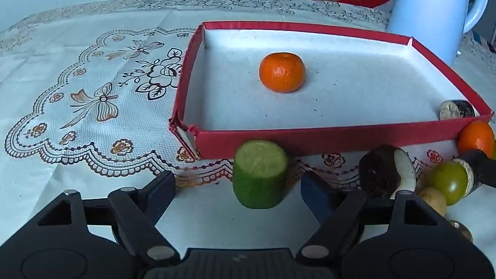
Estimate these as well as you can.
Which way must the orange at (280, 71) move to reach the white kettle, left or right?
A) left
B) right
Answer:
B
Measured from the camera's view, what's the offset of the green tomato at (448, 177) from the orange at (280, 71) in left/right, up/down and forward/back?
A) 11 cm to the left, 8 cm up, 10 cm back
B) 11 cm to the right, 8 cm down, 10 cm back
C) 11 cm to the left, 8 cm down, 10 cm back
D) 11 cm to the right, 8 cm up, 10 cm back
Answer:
B
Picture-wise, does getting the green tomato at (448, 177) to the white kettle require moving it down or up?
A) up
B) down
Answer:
A
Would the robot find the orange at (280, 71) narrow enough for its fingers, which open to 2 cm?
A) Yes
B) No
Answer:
B
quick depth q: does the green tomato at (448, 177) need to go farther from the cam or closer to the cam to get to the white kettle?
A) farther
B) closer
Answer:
A
